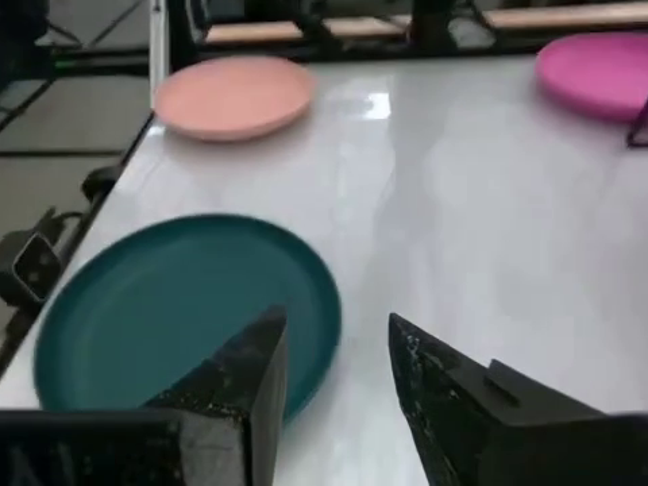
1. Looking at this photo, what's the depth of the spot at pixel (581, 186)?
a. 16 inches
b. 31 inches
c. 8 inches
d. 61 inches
a.
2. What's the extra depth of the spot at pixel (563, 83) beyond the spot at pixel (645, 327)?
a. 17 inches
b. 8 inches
b.
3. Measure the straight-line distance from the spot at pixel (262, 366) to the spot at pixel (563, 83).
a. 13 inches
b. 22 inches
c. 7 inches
b.
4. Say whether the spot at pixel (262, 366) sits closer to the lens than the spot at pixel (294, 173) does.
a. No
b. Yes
b.
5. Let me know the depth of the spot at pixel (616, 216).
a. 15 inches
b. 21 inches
a.
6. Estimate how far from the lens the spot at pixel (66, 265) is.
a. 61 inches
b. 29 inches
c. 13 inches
c.
